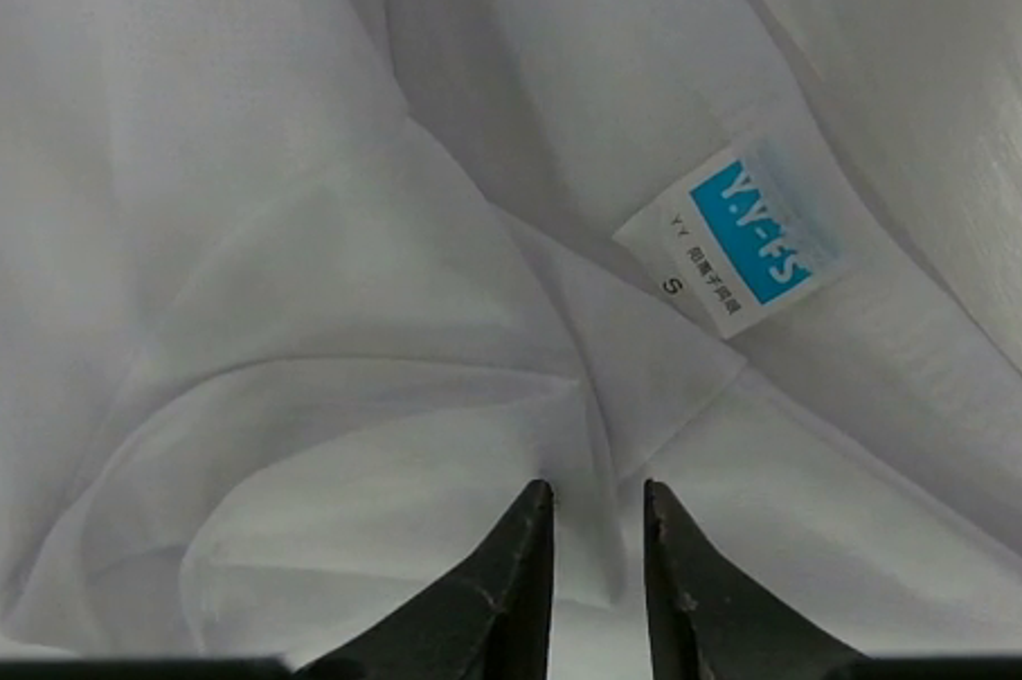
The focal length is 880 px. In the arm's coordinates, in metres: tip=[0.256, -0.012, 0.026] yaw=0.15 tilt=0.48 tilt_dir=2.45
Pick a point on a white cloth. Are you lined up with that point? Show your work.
White cloth: pixel (237, 356)
Where the gripper would land: (606, 482)
Error right in the picture ≈ -0.075 m
Error up in the picture ≈ 0.012 m
Picture right, in the arm's axes = (cos(yaw), sin(yaw)) = (cos(0.15), sin(0.15)) = (0.989, 0.149)
Picture up, in the arm's axes = (-sin(yaw), cos(yaw)) = (-0.149, 0.989)
Move = error right * picture right + error up * picture up = -0.075 * (0.989, 0.149) + 0.012 * (-0.149, 0.989) = (-0.076, 0.001) m
New position = tip + move = (0.256, -0.012) + (-0.076, 0.001) = (0.180, -0.011) m
Distance to move = sqrt((-0.076)^2 + 0.001^2) = 0.076 m
Lined up (within 0.02 m)? 0.076 >= 0.02, so no
